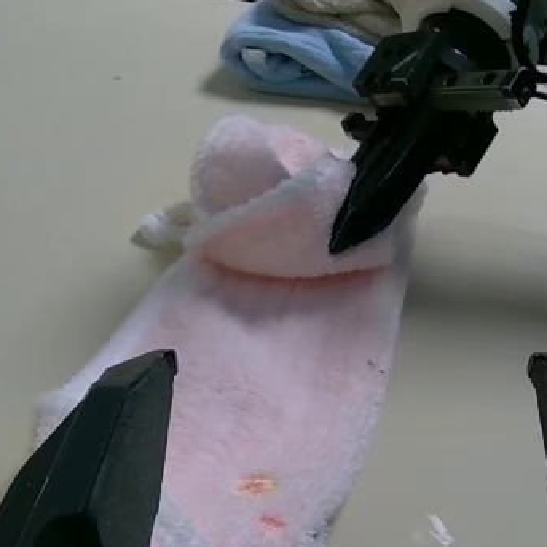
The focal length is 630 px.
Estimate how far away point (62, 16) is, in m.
0.619
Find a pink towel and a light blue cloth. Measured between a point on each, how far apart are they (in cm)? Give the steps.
Pink towel: pixel (279, 327), depth ≈ 28.9 cm
Light blue cloth: pixel (279, 56), depth ≈ 50.3 cm
Offset across the image ≈ 22.3 cm
Depth offset = 50.3 − 28.9 = 21.4 cm
Distance = √(offset across the image² + depth offset²) = √(22.3² + 21.4²) = 30.9 cm
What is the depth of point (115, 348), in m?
0.271
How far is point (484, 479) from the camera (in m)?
0.249
